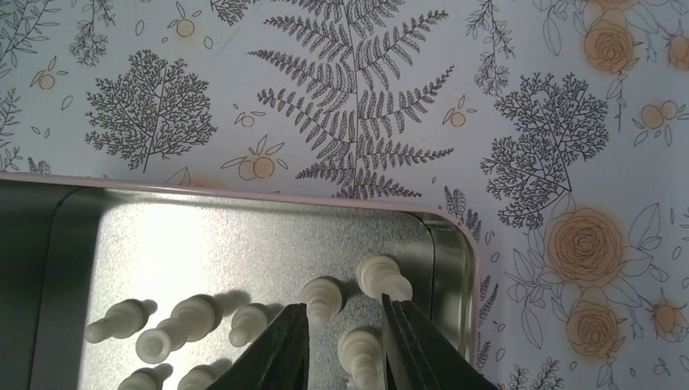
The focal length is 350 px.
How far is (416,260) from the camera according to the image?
0.546ft

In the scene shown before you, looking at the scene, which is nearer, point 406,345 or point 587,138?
point 406,345

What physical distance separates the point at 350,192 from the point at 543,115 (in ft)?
0.351

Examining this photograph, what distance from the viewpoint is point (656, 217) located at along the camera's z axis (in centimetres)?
17.6

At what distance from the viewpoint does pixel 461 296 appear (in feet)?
0.446

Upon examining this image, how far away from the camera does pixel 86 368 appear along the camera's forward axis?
15.9cm

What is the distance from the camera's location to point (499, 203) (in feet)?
0.571

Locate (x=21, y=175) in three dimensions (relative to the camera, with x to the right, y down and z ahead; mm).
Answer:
(-106, -7, 113)

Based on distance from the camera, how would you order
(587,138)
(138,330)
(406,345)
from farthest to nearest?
(587,138)
(138,330)
(406,345)

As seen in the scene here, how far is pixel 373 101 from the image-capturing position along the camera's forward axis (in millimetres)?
175

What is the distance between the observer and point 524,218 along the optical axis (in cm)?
17.4

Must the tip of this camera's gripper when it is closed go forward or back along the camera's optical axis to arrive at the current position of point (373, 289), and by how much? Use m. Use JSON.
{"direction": "forward", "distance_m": 0.060}

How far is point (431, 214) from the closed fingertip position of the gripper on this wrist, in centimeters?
4.9

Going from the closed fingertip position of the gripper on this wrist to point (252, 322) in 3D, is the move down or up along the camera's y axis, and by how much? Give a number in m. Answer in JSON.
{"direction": "down", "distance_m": 0.020}

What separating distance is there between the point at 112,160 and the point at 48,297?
0.227 feet

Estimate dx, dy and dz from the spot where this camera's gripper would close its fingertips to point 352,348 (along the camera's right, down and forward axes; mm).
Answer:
(1, 33, 60)

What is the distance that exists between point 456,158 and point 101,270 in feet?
0.584

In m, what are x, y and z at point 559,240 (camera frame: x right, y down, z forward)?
(0.107, 0.021, 0.174)

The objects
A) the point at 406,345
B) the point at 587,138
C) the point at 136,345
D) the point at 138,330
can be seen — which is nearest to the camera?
the point at 406,345

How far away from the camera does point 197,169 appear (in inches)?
6.69

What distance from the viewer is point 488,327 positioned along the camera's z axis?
170mm

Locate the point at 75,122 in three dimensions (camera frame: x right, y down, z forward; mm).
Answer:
(-133, -37, 170)

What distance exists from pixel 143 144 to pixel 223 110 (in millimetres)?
42

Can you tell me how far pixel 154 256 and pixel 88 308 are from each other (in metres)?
0.038

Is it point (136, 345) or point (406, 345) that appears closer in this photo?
point (406, 345)

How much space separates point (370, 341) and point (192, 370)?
8.3cm

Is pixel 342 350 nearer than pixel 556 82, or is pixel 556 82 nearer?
pixel 342 350
